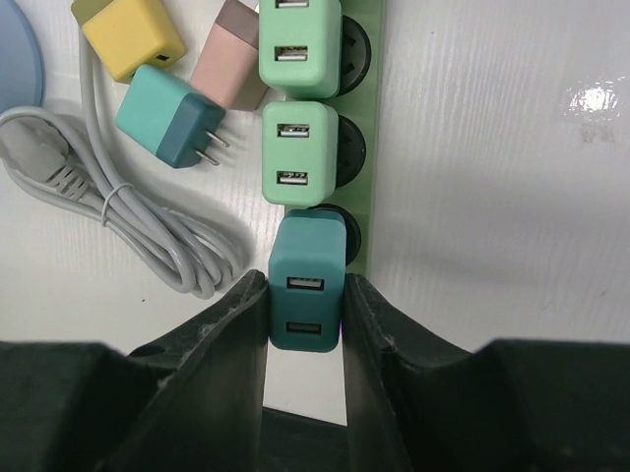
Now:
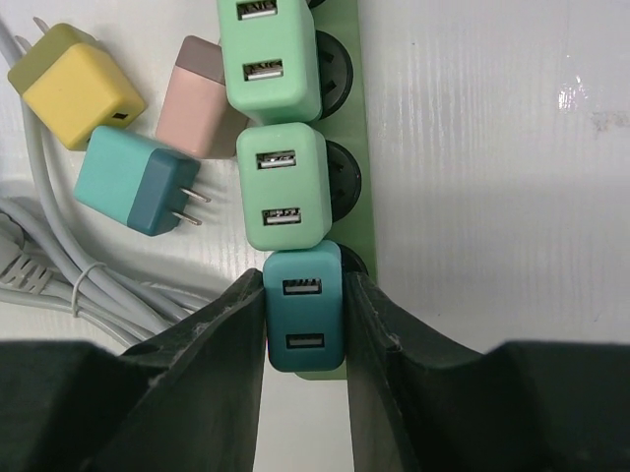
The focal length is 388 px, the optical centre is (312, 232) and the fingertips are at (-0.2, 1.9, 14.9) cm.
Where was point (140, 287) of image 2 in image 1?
[160, 210]
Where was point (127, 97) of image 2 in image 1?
[171, 42]
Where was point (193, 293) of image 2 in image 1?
[203, 223]
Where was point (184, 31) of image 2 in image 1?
out of view
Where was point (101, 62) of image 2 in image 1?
[153, 7]
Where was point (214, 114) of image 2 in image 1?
[242, 71]
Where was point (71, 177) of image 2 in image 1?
[113, 105]
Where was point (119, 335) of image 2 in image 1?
[137, 248]
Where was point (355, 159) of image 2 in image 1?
[363, 136]
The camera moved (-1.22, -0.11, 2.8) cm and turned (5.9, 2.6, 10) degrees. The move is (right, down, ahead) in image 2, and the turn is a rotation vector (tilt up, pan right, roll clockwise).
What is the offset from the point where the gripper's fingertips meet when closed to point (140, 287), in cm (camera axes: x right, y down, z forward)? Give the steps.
Same point in image 1: (160, 210)
Lens distortion: small
With the camera's turn undone = (160, 210) rotated by (-5.9, -2.6, -10) degrees = (141, 279)
Shift in y = 279 − 287 = -8 px, too small to triangulate
Depth ≈ 18.9 cm
Right of the camera = (x − centre x) × depth ÷ focal length = (140 − 312) × 18.9 ÷ 388 = -8.4 cm
Down from the camera = (y − centre y) × depth ÷ focal length = (287 − 232) × 18.9 ÷ 388 = 2.7 cm
From the fingertips = (right, down, depth) − fingertips = (-8.4, 2.7, 18.9) − (-0.2, 1.9, 14.9) = (-8.2, 0.8, 4.0) cm
Would closing now pinch that exact spot? no
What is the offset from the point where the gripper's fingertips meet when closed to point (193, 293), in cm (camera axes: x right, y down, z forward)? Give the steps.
Same point in image 1: (203, 223)
Lens distortion: small
With the camera's turn undone = (203, 223) rotated by (-5.9, -2.6, -10) degrees = (187, 284)
Shift in y = 284 − 293 = -9 px, too small to triangulate
Depth ≈ 21.0 cm
Right of the camera = (x − centre x) × depth ÷ focal length = (193 − 312) × 21.0 ÷ 388 = -6.4 cm
Down from the camera = (y − centre y) × depth ÷ focal length = (293 − 232) × 21.0 ÷ 388 = 3.3 cm
From the fingertips = (right, down, depth) − fingertips = (-6.4, 3.3, 21.0) − (-0.2, 1.9, 14.9) = (-6.2, 1.4, 6.1) cm
Would closing now pinch that exact spot? no
